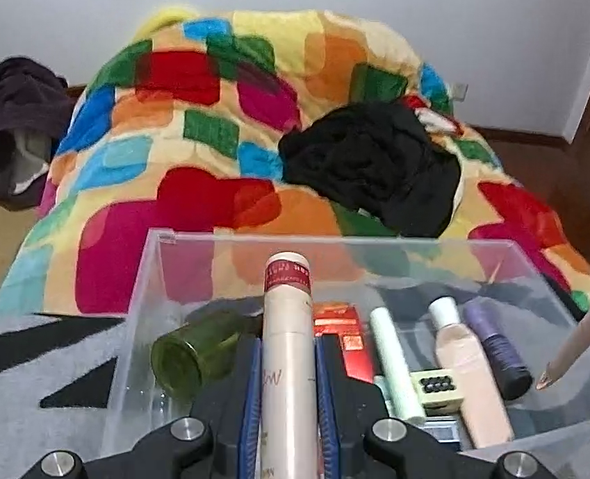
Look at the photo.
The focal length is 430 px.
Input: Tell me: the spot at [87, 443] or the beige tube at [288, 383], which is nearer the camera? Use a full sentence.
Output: From the camera's viewpoint, the closer of the spot at [87, 443] and the beige tube at [288, 383] is the beige tube at [288, 383].
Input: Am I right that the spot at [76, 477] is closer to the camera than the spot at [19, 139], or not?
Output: Yes
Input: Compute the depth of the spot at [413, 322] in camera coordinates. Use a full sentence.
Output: The z-distance from the camera to the spot at [413, 322] is 31.5 centimetres.
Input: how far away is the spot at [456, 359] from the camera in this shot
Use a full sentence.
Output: The estimated depth of the spot at [456, 359] from the camera is 27.2 centimetres.
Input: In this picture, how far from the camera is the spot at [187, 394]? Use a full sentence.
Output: The estimated depth of the spot at [187, 394] from the camera is 21.4 centimetres.
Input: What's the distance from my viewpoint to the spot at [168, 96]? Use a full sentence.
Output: Measured from the camera, the spot at [168, 96] is 70.2 centimetres away.
